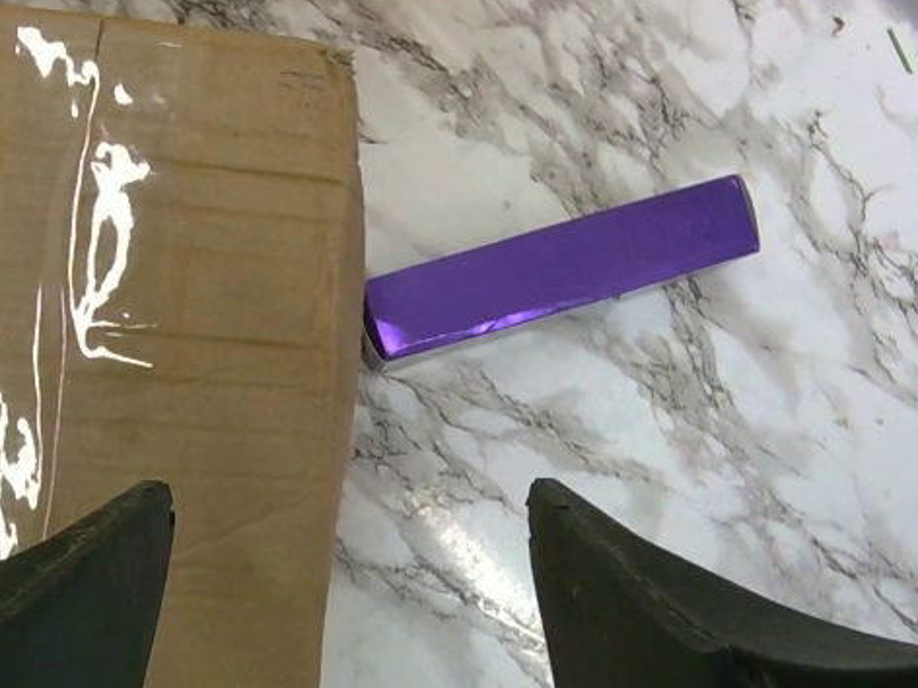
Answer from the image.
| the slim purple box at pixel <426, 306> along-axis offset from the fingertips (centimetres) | 17 |
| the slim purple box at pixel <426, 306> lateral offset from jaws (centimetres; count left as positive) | -3 |
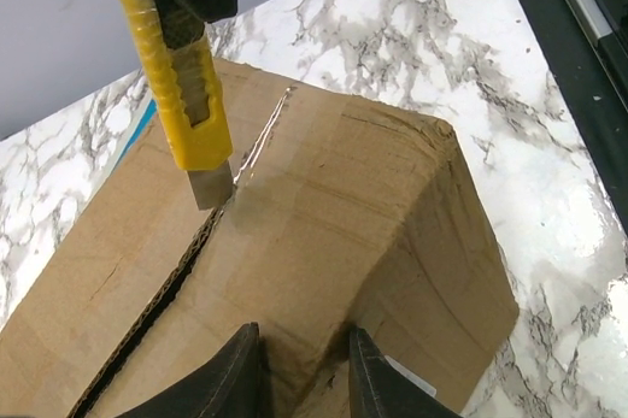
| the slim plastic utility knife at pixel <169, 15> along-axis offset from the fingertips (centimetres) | 6 |
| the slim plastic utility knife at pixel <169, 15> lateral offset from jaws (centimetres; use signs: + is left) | 4 |
